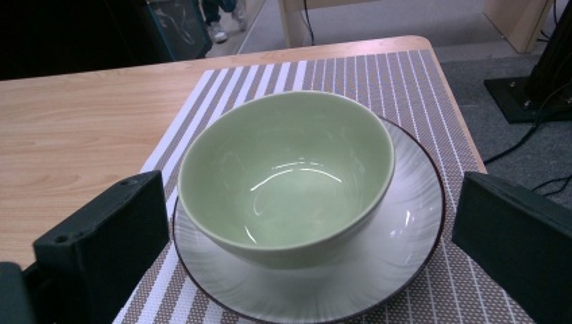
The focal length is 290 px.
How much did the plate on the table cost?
I can't tell what the plate cost from a photo.
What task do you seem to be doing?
I seem to be placing a bowl on a plate or picking it up from there.
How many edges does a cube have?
A cube has twelve edges.
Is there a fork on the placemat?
No, there isn't.
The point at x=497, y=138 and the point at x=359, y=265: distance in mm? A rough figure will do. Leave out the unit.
1192
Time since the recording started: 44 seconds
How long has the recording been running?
The recording has been running for 44 seconds.
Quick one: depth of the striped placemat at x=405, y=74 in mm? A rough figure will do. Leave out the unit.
329
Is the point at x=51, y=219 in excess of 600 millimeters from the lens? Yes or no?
no
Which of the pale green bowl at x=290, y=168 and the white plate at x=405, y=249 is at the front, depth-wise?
white plate
